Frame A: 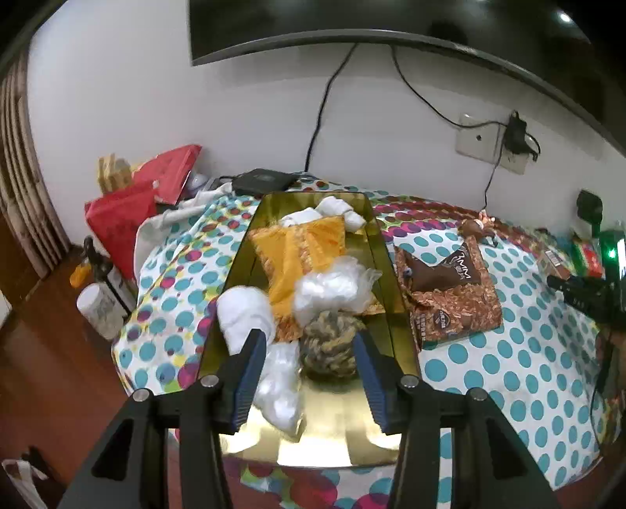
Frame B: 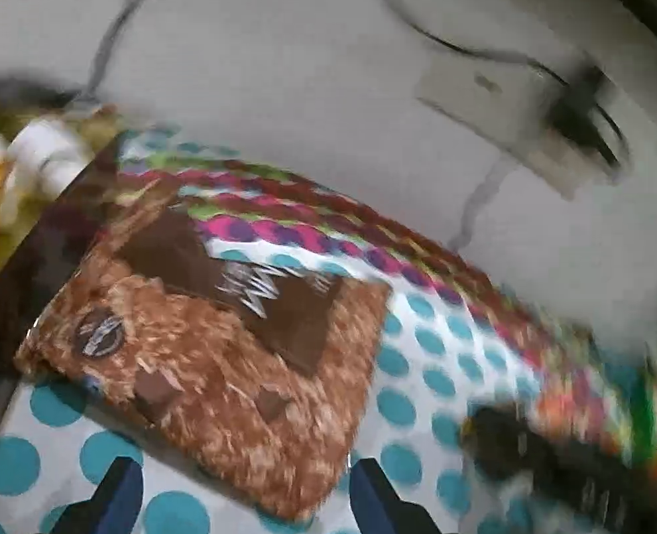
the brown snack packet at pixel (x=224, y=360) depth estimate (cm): 13.5
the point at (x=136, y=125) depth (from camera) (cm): 35.0
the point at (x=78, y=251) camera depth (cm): 18.1
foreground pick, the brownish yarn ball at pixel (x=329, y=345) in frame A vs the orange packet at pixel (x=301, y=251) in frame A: brownish yarn ball
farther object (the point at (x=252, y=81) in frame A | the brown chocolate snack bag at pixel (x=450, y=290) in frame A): point at (x=252, y=81) in frame A
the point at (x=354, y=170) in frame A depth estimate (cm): 46.7
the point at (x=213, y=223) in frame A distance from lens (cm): 39.1
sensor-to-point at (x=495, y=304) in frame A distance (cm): 21.7
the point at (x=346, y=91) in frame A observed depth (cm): 35.9
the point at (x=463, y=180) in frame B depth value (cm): 36.2
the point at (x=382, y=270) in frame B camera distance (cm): 30.6
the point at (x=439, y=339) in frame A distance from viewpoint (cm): 19.9
